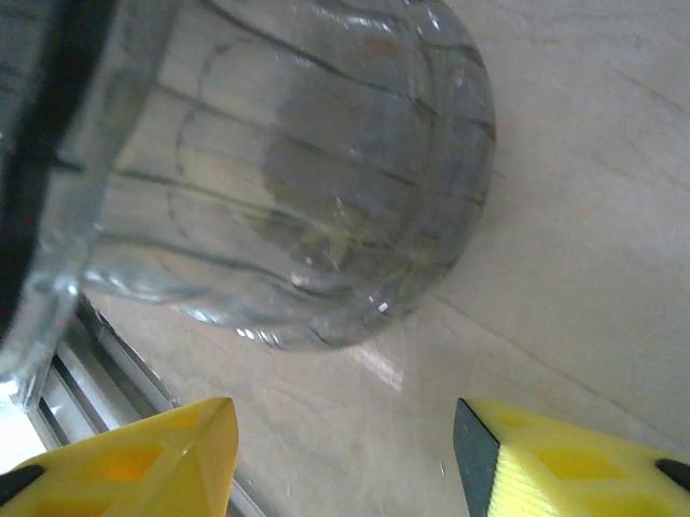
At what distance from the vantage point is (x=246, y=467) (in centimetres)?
15.5

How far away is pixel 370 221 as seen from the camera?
78mm

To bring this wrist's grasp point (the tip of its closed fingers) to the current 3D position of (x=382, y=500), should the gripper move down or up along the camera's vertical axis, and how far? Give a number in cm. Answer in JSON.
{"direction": "down", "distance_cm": 3.6}

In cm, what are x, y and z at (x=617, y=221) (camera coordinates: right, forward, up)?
(6.4, 9.8, 0.9)

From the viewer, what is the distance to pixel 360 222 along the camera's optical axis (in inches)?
3.01

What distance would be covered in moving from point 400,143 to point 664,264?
0.216 feet

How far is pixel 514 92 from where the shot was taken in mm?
112

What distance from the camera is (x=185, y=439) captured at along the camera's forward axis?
0.071 meters

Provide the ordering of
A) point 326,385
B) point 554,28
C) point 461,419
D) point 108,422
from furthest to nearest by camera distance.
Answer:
point 108,422 > point 326,385 > point 554,28 > point 461,419

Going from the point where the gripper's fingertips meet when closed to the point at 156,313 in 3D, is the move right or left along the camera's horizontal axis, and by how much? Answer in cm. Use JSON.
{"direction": "left", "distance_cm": 8.4}

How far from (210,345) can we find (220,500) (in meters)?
0.093

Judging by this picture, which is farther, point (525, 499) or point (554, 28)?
point (554, 28)

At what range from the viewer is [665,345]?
9.1cm

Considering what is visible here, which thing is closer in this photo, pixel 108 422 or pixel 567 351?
pixel 567 351

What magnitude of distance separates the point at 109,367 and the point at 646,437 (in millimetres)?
216

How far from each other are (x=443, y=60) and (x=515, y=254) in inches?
2.03

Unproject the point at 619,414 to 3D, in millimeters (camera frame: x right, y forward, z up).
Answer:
(63, 95, -35)

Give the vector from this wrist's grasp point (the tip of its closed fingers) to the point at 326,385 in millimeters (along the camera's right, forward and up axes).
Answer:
(-6, 45, -6)

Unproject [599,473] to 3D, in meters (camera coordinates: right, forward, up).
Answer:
(0.041, 0.066, -0.033)

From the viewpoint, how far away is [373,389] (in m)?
0.129

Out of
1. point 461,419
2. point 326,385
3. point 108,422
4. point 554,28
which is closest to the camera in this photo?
point 461,419

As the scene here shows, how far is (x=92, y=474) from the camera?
0.065m

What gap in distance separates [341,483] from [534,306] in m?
0.081

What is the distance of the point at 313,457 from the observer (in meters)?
0.139

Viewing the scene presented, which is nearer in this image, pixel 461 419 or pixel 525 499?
pixel 525 499

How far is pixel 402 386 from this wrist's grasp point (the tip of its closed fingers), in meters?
0.035

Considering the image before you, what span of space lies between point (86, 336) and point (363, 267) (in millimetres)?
200
